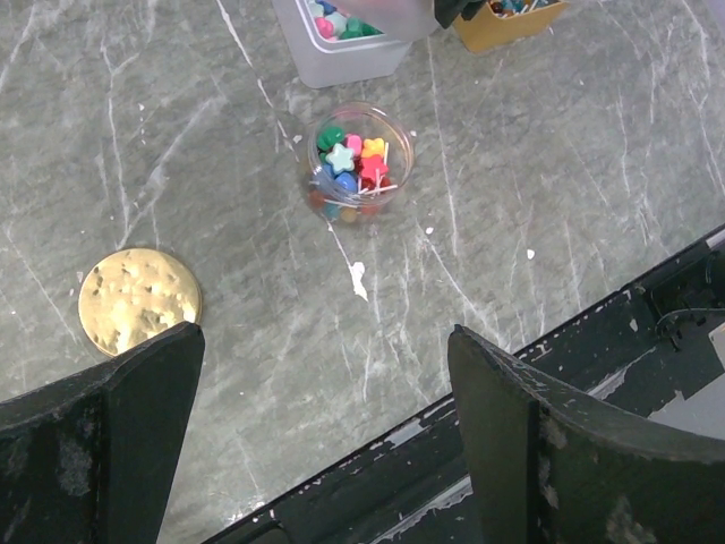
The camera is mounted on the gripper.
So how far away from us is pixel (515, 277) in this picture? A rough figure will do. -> 46 cm
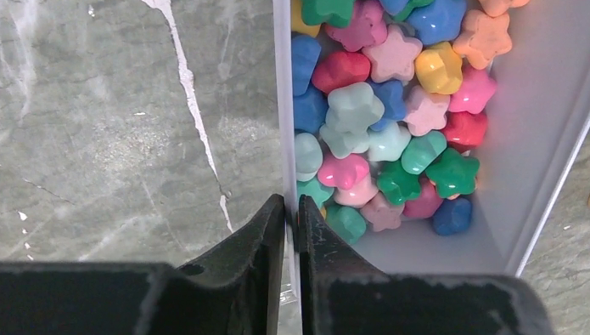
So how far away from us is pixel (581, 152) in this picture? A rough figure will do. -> 20 cm
